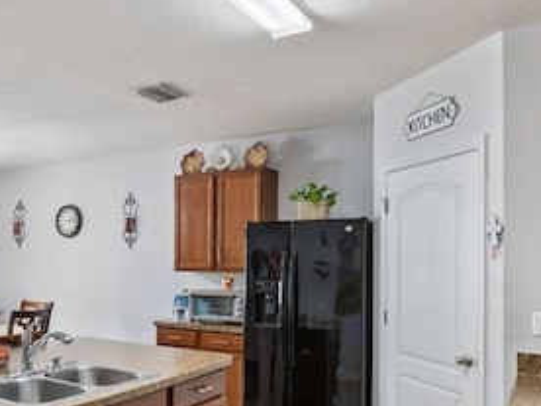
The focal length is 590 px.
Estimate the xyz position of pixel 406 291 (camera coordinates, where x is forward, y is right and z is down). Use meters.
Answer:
(3.89, 0.81, 0.56)

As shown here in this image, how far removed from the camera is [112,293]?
19.5ft

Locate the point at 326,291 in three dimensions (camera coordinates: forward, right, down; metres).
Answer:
(4.27, 0.36, 0.63)

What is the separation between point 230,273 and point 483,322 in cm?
246

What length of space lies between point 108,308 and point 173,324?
1287 millimetres

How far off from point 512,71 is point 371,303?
1708mm

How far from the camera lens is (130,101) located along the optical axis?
162 inches

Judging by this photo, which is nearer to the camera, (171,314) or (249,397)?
(249,397)

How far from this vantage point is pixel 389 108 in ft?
13.7

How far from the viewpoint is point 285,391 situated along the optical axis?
170 inches

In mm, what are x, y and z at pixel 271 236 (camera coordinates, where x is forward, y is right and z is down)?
(4497, -16, 257)

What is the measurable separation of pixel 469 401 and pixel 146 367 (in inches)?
68.1

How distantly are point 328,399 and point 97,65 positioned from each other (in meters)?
2.70

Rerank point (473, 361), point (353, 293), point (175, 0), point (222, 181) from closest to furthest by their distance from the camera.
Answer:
point (175, 0) < point (473, 361) < point (353, 293) < point (222, 181)

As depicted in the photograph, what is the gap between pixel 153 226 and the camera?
227 inches

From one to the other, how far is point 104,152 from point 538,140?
3992 mm

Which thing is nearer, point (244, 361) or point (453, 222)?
point (453, 222)

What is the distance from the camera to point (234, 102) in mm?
4293

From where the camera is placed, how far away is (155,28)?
2881mm

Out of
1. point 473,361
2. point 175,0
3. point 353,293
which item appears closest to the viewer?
point 175,0

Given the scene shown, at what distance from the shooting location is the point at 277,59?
11.4ft

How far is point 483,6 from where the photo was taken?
9.69 feet

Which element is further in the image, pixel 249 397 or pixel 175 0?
pixel 249 397
